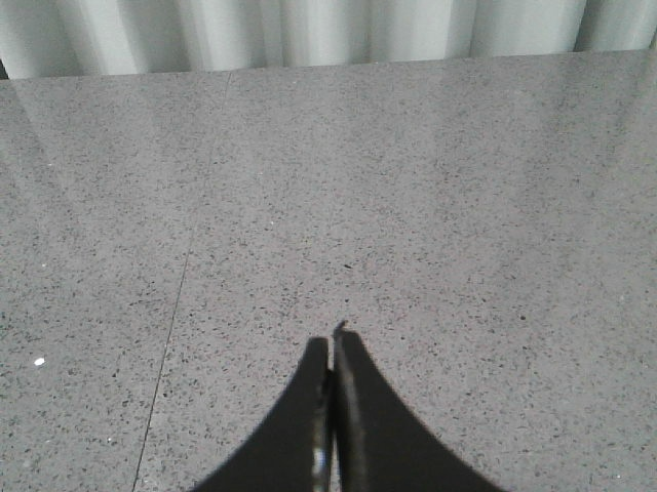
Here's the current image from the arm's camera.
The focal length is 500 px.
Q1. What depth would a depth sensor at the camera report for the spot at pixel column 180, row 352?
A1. 32.7 cm

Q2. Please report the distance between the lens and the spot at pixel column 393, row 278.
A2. 37.0 cm

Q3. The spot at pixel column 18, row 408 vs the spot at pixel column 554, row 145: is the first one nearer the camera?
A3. yep

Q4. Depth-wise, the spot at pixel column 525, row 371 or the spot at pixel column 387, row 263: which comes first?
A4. the spot at pixel column 525, row 371

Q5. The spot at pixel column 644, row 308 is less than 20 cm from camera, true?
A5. nope

